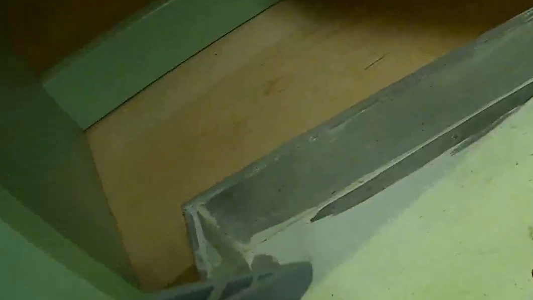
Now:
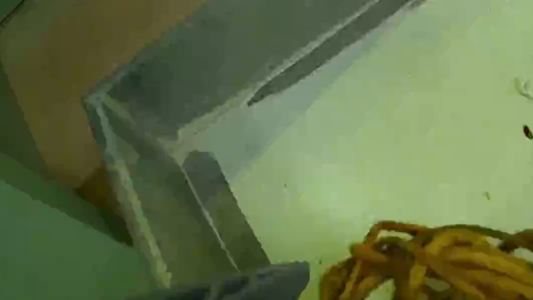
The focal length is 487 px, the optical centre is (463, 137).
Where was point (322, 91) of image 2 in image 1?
[372, 218]
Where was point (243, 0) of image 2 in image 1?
[318, 142]
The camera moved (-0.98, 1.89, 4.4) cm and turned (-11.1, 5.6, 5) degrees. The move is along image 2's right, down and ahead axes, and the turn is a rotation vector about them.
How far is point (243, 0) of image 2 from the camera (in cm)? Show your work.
In image 1: (318, 142)
Lens distortion: too large to triangulate
Depth by eye ≈ 19.2 cm
